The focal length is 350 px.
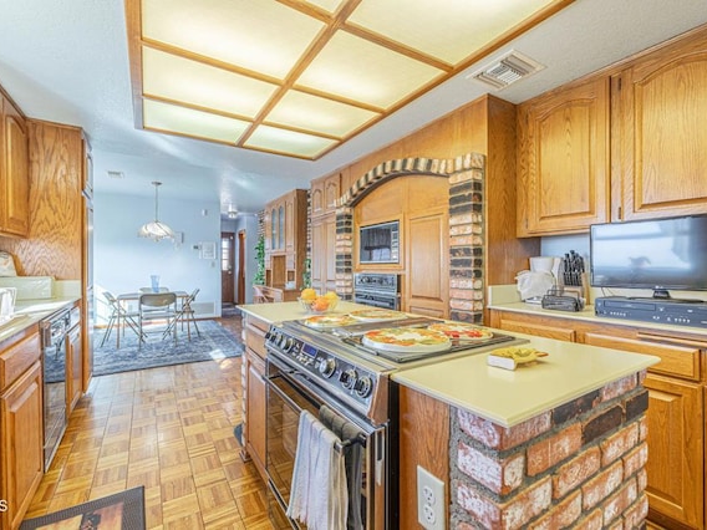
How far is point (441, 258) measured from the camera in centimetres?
271

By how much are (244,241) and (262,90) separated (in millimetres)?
6770

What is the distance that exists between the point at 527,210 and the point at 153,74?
249 cm

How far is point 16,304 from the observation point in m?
2.33

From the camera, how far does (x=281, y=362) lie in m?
1.48

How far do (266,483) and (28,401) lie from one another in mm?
1174

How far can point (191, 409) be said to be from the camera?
9.21ft

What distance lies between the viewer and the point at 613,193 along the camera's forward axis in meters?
2.05

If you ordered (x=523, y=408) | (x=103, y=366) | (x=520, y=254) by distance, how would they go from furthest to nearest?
(x=103, y=366) > (x=520, y=254) > (x=523, y=408)

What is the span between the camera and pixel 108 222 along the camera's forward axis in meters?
6.30

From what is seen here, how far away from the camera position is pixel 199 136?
2968mm

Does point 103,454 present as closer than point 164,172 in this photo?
Yes

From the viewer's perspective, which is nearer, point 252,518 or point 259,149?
point 252,518

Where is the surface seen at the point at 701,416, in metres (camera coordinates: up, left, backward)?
(-0.62, -1.44, -1.45)

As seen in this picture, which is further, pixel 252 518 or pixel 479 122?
pixel 479 122

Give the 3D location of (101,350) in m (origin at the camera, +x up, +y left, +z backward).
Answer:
(-1.11, 3.29, -4.56)

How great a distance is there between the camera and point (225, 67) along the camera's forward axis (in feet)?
6.22

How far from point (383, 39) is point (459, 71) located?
1.82ft

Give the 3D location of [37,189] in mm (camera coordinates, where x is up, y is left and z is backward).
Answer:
(581, 2433, -2692)

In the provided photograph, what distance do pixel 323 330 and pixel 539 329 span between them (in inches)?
53.9

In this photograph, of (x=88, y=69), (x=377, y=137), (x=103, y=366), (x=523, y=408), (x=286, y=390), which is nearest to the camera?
(x=523, y=408)

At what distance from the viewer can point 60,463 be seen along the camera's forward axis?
81.2 inches

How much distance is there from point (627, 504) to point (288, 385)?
1.15 m
